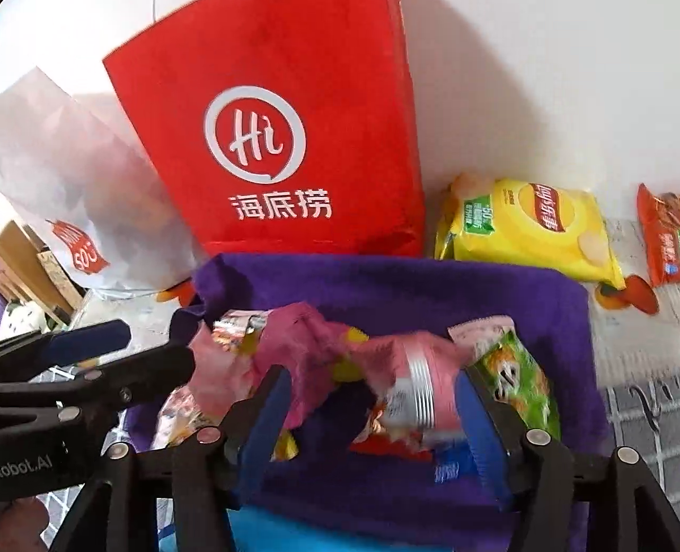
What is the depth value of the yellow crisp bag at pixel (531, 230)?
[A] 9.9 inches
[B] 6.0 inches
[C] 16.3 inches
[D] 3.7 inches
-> [A] 9.9 inches
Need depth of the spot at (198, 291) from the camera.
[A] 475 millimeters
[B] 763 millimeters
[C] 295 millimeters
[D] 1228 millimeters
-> [C] 295 millimeters
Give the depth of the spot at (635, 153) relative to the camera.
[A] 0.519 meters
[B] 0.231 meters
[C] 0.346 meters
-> [B] 0.231 meters
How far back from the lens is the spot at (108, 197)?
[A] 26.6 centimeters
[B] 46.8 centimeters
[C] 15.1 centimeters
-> [A] 26.6 centimeters
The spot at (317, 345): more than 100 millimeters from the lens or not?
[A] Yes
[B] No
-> [A] Yes
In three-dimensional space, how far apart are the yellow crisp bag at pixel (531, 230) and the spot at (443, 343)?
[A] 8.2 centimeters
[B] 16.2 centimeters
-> [B] 16.2 centimeters
